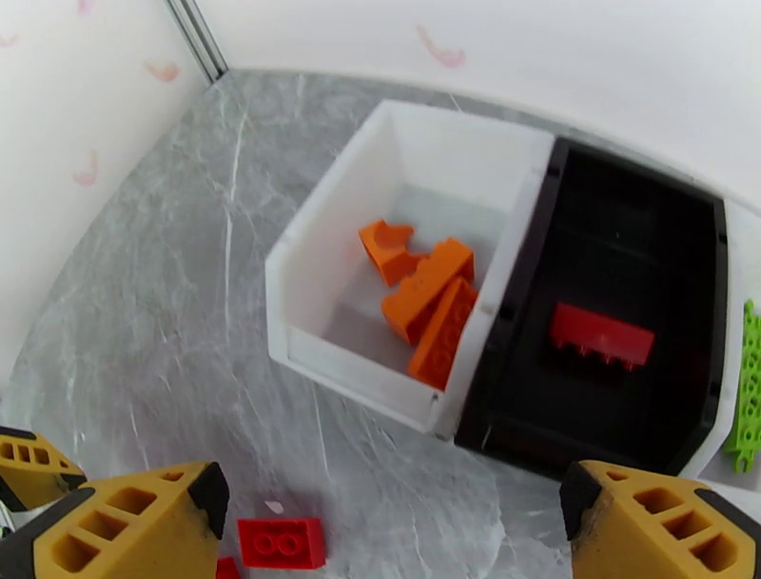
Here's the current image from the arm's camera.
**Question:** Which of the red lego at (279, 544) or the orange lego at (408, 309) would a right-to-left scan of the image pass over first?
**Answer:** the orange lego

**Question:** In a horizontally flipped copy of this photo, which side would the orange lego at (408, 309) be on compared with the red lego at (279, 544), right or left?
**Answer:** left

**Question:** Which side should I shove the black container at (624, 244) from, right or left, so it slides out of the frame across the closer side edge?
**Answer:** left

